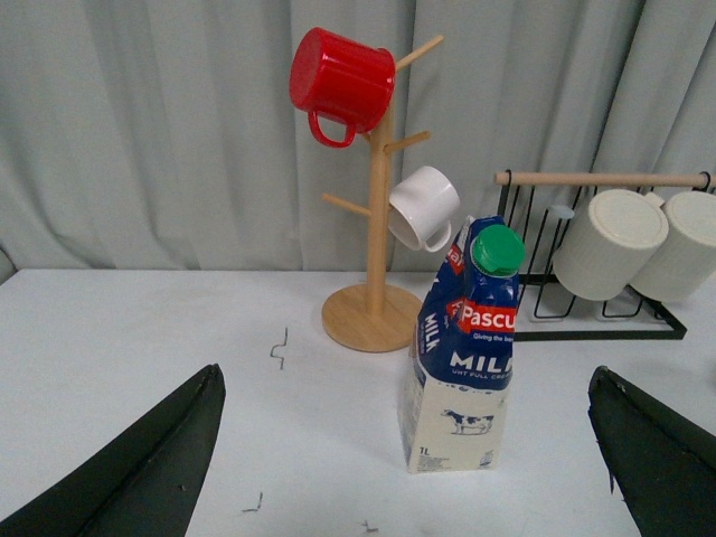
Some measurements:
Operator: Could you estimate how far the spot at pixel 424,338 is from the camera? (in centimetres)
Robot: Roughly 33.1cm
Operator: If you measured from the camera, would the spot at pixel 205,382 or the spot at pixel 358,140 be closer?
Robot: The spot at pixel 205,382
Operator: How much distance separates the camera from the spot at pixel 86,148? (in centimetres)
Robot: Roughly 50.3cm
Operator: Which one is closer to the lens, the spot at pixel 629,305 or the spot at pixel 377,480, in this image?
Robot: The spot at pixel 377,480
Operator: How distant is the spot at pixel 377,480 from the spot at pixel 613,427? (in centimetres)
Robot: Roughly 30.2cm
Operator: What's the distance between the spot at pixel 205,382 and the spot at pixel 358,140? (in centimetres)
Robot: Roughly 44.9cm
Operator: How far off is the spot at pixel 613,427 from whoever took this picture? (in centimetres)
Robot: Roughly 9.1cm
